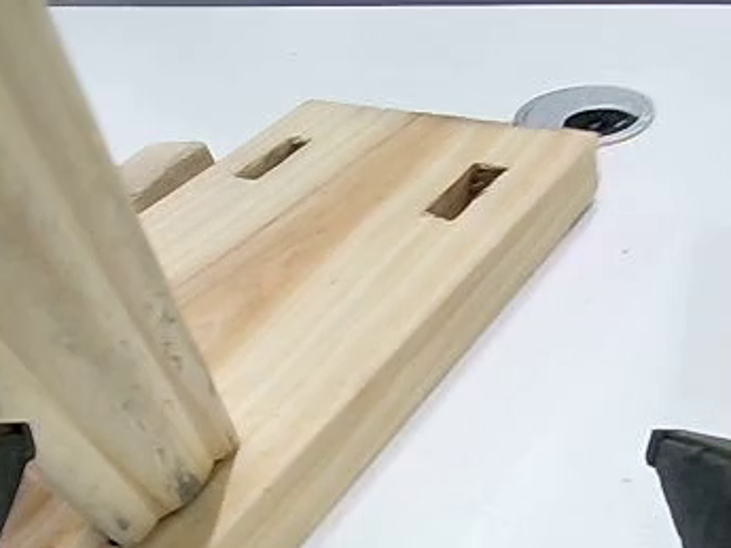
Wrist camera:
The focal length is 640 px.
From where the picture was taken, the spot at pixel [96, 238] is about 0.11 meters away.
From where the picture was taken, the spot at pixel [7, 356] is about 0.10 meters away.
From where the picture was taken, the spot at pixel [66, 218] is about 0.10 meters away.
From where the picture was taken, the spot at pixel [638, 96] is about 0.31 meters away.
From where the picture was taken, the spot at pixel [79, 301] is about 0.11 meters away.
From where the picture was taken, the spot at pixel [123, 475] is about 0.12 meters away.
